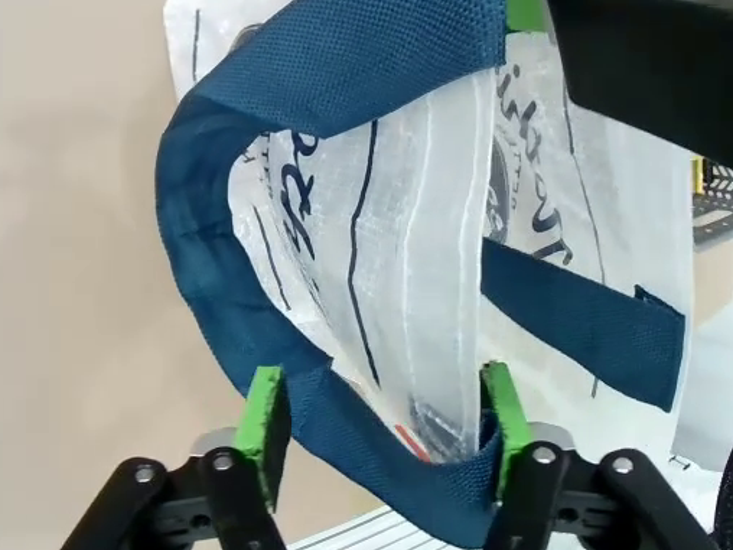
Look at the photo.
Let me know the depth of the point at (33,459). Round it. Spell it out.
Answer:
thirty-two centimetres
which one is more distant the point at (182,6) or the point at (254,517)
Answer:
the point at (182,6)
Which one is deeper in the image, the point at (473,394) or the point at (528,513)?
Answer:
the point at (473,394)
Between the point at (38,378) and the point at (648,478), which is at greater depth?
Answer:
the point at (38,378)
